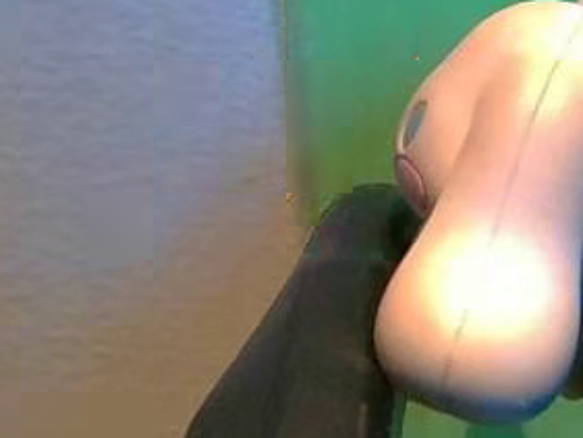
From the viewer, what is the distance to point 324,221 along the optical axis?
0.09 m

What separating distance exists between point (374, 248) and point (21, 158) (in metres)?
0.07

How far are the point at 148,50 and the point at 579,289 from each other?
79mm

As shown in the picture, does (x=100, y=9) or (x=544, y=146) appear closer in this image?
(x=544, y=146)

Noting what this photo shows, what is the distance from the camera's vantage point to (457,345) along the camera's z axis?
0.07m

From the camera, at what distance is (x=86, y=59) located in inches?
5.09

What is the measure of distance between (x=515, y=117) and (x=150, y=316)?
0.08 metres

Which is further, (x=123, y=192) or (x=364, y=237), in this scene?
(x=123, y=192)

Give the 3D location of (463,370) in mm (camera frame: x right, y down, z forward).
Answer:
(13, 12, 65)

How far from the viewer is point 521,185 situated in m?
0.07

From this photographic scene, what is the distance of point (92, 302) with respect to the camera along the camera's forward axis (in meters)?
0.14

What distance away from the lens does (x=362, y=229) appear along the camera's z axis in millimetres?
82

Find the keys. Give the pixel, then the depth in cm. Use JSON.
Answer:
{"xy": [534, 202], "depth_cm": 6.8}

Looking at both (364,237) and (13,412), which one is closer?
(364,237)

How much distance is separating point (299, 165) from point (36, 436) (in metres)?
0.06

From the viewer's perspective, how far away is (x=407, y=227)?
85 mm

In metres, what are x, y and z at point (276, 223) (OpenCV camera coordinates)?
(-0.002, 0.001, 0.136)

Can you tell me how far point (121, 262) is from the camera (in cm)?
13.4
